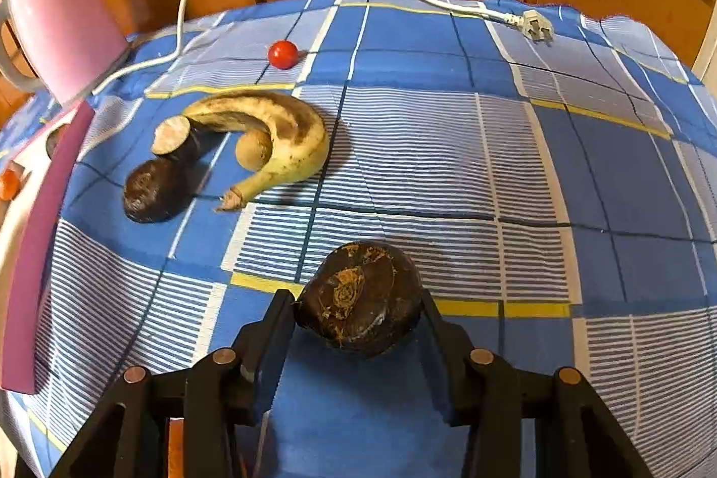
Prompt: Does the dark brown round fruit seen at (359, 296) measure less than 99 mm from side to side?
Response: yes

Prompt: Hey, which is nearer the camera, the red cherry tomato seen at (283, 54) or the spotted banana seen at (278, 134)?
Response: The nearer one is the spotted banana.

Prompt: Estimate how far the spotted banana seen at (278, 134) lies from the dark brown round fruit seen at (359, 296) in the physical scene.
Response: Roughly 102 mm in a straight line.

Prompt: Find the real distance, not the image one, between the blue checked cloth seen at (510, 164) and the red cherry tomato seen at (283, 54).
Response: It's about 194 mm.

